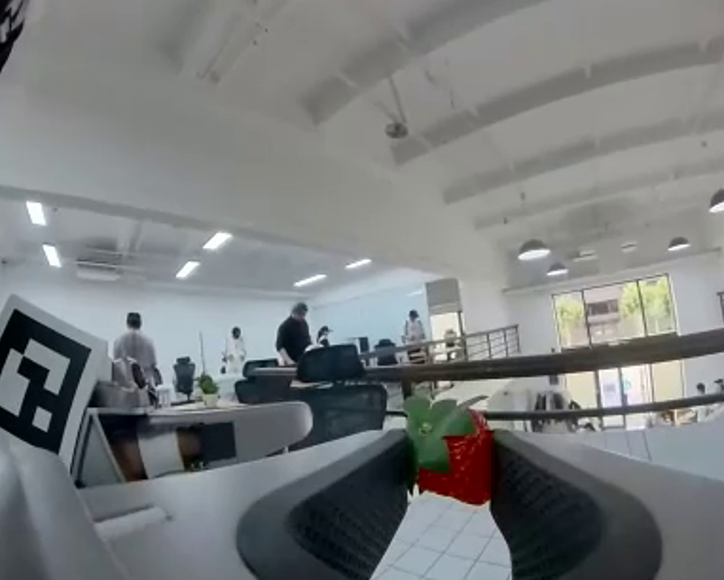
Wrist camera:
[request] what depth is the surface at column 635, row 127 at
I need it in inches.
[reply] 102.0 in
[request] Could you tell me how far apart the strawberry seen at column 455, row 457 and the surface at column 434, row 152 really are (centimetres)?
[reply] 439.9 cm
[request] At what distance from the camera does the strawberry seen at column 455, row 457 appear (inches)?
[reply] 3.6 in
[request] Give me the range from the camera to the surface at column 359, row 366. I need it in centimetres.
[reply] 136.8 cm
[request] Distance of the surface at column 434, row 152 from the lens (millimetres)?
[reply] 3846 mm
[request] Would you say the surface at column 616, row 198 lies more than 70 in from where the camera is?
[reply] Yes
